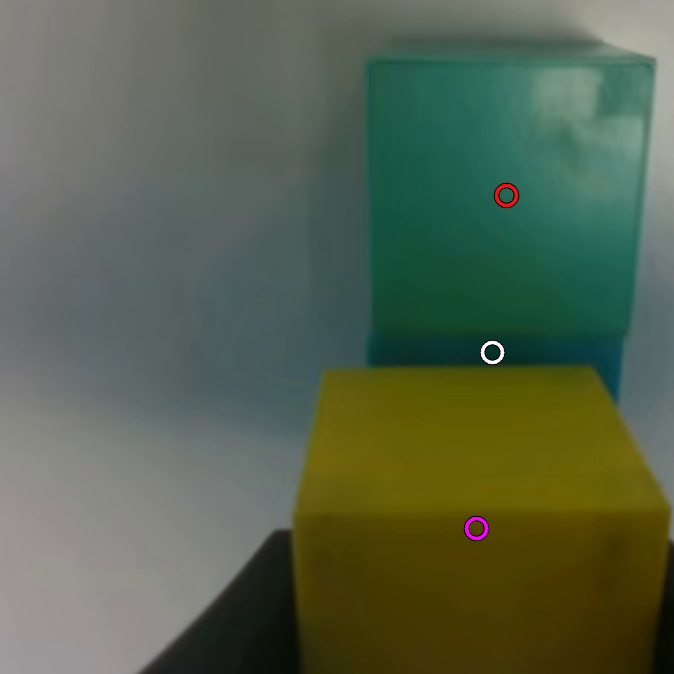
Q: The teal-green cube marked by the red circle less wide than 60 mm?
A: yes
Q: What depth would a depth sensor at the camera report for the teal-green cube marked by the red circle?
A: about 138 mm
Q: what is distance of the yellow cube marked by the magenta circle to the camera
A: about 100 mm
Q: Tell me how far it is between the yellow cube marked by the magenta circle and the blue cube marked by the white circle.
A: about 52 mm
